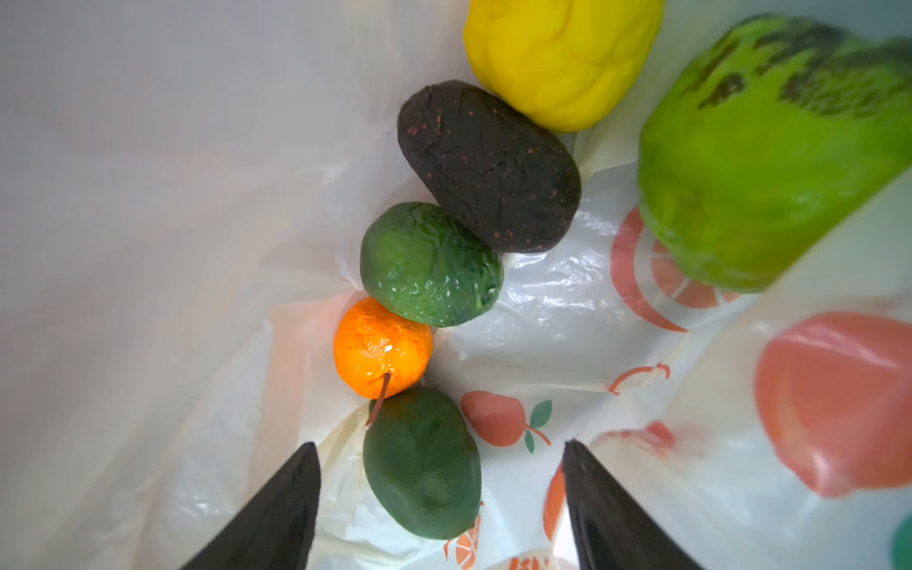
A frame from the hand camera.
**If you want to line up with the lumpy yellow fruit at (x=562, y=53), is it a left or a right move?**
right

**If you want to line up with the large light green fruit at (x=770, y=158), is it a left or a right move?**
right

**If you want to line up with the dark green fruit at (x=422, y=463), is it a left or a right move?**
left

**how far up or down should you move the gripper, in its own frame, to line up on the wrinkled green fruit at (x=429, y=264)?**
2.5 centimeters up.

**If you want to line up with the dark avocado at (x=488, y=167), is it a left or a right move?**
right

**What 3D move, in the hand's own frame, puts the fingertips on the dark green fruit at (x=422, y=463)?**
1.1 centimeters to the left, 7.6 centimeters down and 5.0 centimeters forward.

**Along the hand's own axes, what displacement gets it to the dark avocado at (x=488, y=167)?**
1.8 centimeters to the right, 6.7 centimeters up and 6.5 centimeters forward.

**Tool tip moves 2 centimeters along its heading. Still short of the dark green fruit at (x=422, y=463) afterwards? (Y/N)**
Y.

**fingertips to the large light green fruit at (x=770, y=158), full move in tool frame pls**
9.1 centimeters to the right, 7.5 centimeters up and 3.0 centimeters forward.

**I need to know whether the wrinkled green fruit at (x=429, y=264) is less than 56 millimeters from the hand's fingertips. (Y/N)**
N.

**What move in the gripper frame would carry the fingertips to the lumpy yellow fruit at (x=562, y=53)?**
4.0 centimeters to the right, 10.1 centimeters up and 6.3 centimeters forward.

